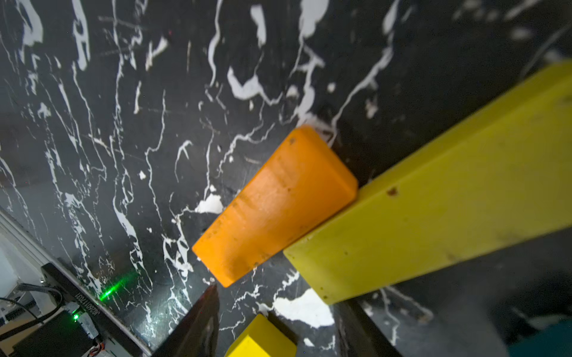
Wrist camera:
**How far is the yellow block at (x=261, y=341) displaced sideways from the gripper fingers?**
1.0 cm to the left, approximately.

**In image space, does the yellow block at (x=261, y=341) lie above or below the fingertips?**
The yellow block at (x=261, y=341) appears below the fingertips in the image.

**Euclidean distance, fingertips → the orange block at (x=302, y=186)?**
Something like 5.7 cm.

